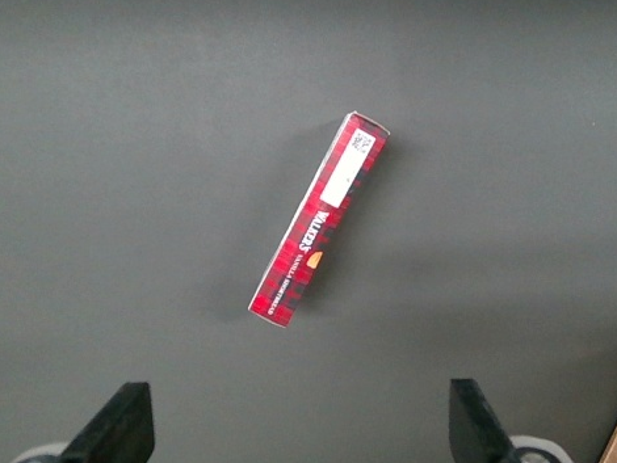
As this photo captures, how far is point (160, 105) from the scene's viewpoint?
54.6 centimetres

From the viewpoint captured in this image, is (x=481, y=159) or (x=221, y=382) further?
(x=221, y=382)

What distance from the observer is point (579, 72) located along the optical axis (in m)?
0.520

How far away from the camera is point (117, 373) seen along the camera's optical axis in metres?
0.621

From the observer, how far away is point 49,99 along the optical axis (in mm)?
551

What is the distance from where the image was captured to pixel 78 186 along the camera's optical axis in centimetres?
56.4

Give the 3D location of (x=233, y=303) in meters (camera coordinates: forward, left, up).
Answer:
(0.581, 0.084, -0.081)

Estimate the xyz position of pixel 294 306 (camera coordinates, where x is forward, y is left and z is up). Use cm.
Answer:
(53.4, 1.4, -7.8)

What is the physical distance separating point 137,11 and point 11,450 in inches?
21.65

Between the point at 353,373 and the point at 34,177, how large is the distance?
415 mm

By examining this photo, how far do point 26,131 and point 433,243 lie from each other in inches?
17.97

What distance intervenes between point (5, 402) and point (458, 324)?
0.534 m

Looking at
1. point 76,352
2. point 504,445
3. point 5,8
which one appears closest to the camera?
point 504,445

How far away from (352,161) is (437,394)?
1.050 feet

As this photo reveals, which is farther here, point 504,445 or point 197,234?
point 197,234

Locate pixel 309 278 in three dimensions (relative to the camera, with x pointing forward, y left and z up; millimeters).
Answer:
(500, -1, -46)

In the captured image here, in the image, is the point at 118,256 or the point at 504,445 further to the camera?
the point at 118,256

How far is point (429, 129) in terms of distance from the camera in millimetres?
536

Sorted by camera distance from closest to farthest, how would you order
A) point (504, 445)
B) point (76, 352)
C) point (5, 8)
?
1. point (504, 445)
2. point (5, 8)
3. point (76, 352)

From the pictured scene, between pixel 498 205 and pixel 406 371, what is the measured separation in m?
0.217

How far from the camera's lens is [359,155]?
46.8 cm

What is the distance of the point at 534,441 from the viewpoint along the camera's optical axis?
0.576 meters

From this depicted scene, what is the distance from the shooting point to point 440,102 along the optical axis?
1.743ft
